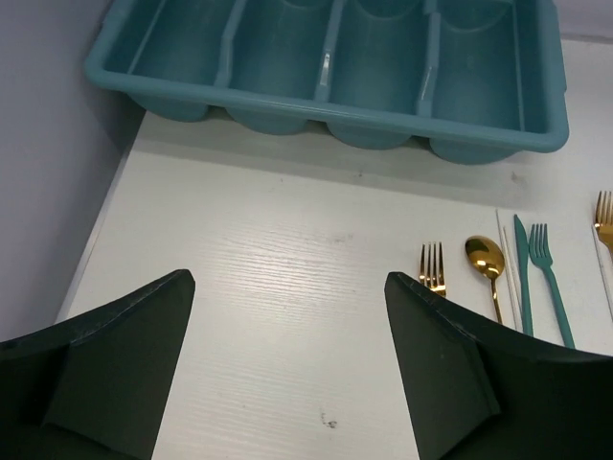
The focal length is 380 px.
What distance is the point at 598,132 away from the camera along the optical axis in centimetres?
47.5

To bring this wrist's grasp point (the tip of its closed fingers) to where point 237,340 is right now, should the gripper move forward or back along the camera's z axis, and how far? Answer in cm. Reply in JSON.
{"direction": "forward", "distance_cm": 22.8}

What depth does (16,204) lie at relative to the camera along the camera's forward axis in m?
0.349

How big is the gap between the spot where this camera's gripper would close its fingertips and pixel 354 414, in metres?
0.257

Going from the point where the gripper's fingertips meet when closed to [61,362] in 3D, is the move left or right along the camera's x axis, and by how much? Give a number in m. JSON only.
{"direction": "left", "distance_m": 0.040}

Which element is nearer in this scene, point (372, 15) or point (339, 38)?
point (339, 38)

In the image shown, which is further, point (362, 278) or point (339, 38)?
point (339, 38)

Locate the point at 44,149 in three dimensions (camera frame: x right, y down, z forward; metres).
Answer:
(-0.262, -0.087, 0.375)

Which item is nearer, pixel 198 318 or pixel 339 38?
pixel 198 318

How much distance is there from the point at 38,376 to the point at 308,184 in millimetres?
395

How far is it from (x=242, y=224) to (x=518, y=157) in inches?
13.71

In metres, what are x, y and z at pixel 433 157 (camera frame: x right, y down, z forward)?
(0.161, -0.097, 0.460)

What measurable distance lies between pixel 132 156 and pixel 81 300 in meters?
0.182

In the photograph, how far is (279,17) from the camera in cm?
50.9

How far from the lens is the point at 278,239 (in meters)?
0.420

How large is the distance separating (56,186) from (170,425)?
0.899 feet

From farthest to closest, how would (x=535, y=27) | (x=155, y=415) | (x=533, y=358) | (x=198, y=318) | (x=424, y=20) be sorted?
(x=424, y=20) → (x=535, y=27) → (x=198, y=318) → (x=155, y=415) → (x=533, y=358)

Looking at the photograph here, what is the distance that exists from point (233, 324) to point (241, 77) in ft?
0.960

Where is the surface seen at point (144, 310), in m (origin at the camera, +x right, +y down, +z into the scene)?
(-0.045, 0.021, 0.105)

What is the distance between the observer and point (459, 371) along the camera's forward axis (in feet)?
0.269

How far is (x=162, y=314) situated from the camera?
120mm

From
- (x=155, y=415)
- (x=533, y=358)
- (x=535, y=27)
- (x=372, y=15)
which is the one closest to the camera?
(x=533, y=358)

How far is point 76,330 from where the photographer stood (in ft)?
0.281

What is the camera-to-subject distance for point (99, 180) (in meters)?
0.463

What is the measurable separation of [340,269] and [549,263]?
229 millimetres

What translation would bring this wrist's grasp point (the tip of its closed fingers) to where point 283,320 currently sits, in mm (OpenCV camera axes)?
(-15, 70, 235)

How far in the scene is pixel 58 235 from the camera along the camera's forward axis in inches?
16.12
